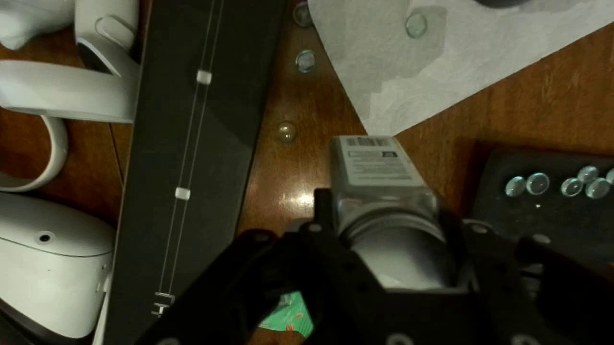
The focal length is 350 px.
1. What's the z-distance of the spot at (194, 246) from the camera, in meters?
0.271
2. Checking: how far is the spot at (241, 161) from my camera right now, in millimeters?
257
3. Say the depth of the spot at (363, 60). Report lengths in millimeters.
302
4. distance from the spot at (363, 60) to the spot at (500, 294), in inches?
9.9
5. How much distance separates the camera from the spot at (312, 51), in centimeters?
29.9
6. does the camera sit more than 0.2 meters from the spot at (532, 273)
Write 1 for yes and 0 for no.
0
